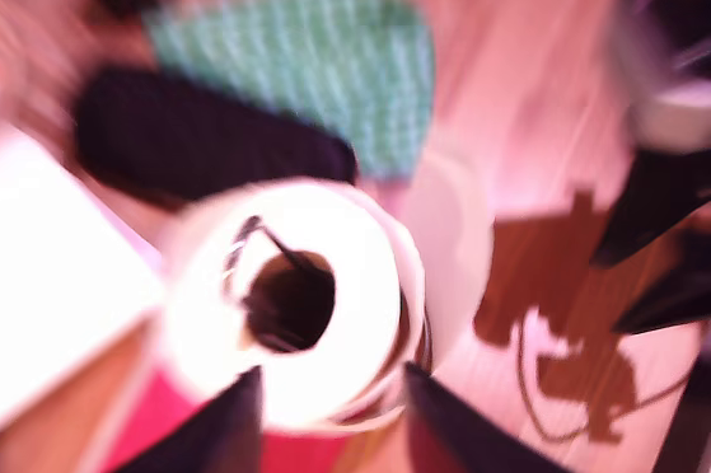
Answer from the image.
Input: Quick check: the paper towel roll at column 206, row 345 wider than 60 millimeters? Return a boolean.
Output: true
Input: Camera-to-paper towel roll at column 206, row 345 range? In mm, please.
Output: 242
